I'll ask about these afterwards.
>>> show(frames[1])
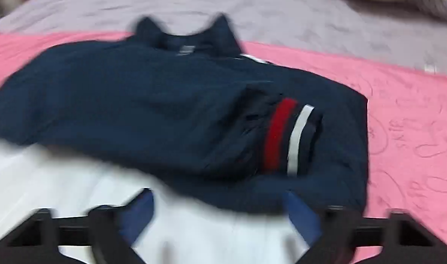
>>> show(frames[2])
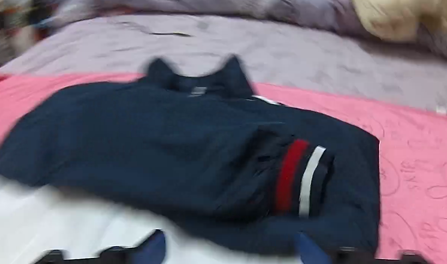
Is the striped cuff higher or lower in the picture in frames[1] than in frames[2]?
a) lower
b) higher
b) higher
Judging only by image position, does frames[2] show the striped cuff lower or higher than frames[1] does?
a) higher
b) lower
b) lower
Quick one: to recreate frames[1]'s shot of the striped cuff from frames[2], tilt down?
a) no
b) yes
b) yes
